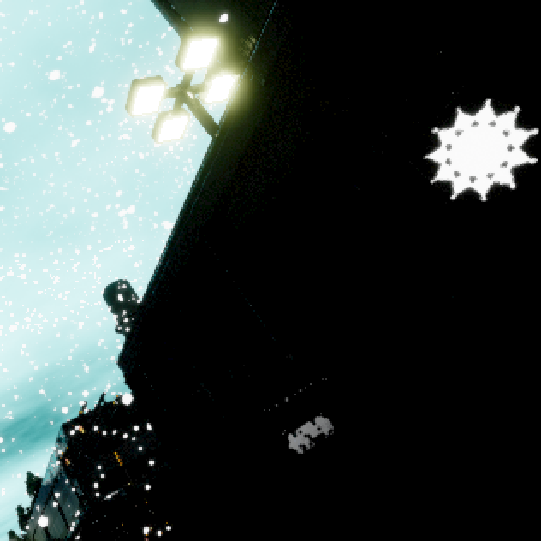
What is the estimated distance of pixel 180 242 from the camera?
4693mm

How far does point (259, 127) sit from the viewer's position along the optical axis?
3.66 metres

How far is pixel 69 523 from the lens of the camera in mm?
34537

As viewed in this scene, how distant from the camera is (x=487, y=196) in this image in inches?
235

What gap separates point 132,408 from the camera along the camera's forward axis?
99.1ft

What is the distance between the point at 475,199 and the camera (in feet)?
19.9

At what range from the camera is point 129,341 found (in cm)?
607

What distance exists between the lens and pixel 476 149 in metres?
0.89

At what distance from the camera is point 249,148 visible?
379cm
